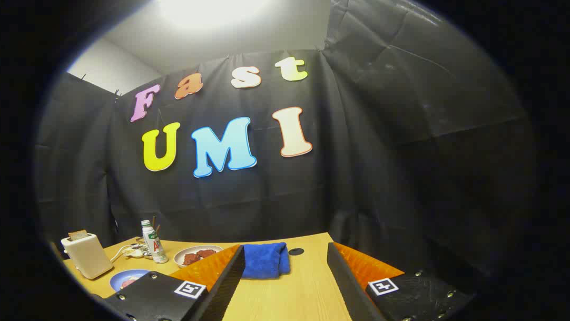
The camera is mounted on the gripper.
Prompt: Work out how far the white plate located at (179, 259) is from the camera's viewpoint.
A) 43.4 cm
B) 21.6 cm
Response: A

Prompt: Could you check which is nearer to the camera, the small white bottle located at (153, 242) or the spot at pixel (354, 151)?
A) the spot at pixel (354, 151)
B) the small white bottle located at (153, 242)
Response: B

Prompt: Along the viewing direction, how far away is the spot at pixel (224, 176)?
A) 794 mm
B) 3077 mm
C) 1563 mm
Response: A

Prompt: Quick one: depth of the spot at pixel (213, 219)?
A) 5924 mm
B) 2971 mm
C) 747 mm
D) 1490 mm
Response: C

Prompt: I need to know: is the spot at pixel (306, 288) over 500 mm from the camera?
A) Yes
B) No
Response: B

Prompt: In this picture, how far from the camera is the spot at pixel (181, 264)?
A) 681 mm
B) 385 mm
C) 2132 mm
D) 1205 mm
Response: B

